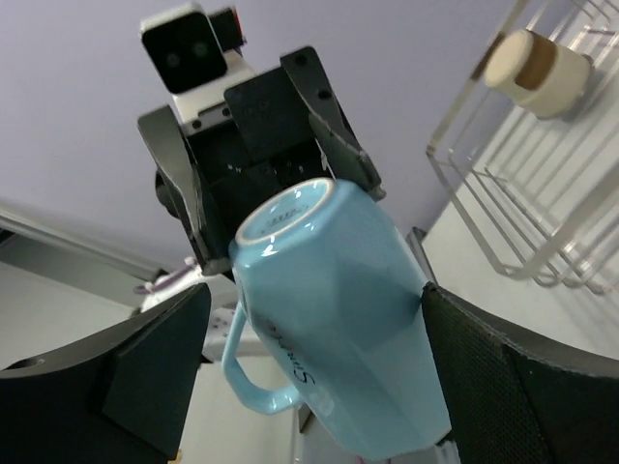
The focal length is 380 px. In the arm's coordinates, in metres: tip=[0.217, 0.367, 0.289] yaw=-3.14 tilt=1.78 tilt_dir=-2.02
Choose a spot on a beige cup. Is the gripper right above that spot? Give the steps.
Beige cup: pixel (537, 60)
Spot straight below the gripper: (313, 283)
Offset right in the image ≈ 0.189 m
Offset up in the image ≈ 0.302 m
Image right, in the arm's axes = (cos(yaw), sin(yaw)) = (cos(-3.14), sin(-3.14)) = (-1.000, -0.002)
Image up, in the arm's axes = (-sin(yaw), cos(yaw)) = (0.002, -1.000)
Move = offset right × image right + offset up × image up = 0.189 × (-1.000, -0.002) + 0.302 × (0.002, -1.000) = (-0.188, -0.302) m
Goal = tip + move = (0.217, 0.367) + (-0.188, -0.302) = (0.029, 0.065) m
Length of the move = √((-0.188)² + (-0.302)²) = 0.356 m
Lined up (within 0.02 m)? 0.356 ≥ 0.02, so no
